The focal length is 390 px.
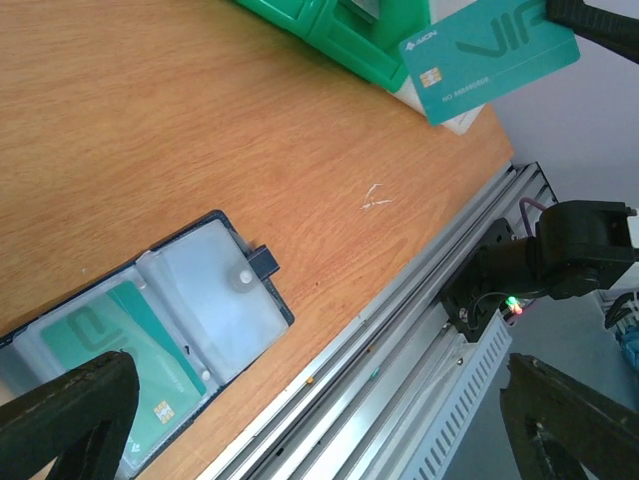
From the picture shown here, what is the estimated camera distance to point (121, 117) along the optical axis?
265 mm

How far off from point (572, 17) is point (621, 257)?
0.773 feet

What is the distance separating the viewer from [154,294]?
9.47 inches

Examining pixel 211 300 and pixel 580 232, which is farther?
pixel 580 232

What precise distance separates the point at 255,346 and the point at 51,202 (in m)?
0.153

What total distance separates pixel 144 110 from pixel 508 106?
590mm

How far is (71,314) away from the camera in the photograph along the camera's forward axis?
20.9 cm

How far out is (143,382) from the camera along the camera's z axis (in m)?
0.221

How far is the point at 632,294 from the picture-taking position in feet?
2.202

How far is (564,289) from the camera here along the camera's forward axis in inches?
14.94

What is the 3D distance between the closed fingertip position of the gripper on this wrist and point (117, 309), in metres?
0.173

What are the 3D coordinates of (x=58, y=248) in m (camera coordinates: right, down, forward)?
(-0.149, 0.007, 0.224)

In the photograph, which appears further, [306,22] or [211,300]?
[306,22]

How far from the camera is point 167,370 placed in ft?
0.758

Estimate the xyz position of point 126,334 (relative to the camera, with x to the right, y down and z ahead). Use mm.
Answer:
(-109, 56, 223)

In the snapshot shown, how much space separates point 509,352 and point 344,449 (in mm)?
268

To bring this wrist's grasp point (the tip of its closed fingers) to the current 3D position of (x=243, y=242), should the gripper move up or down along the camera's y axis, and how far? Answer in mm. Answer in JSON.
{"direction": "up", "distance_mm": 30}

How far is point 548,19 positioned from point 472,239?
1.025 ft

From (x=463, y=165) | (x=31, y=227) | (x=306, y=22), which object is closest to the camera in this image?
(x=31, y=227)

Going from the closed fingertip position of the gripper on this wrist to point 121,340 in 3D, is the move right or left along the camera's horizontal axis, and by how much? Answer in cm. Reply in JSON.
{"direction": "left", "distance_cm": 11.1}

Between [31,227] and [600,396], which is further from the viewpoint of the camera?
[31,227]

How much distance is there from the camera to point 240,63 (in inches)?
13.41

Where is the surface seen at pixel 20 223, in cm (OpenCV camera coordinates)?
(-16.5, -0.8, 21.6)

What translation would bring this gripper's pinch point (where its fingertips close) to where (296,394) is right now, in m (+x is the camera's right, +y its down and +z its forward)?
(-0.016, 0.087, 0.203)

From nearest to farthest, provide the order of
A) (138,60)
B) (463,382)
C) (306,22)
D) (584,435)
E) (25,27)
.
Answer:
(584,435) → (25,27) → (138,60) → (306,22) → (463,382)

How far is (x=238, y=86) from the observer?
33.3 cm

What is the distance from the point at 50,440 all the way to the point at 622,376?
82.2 cm
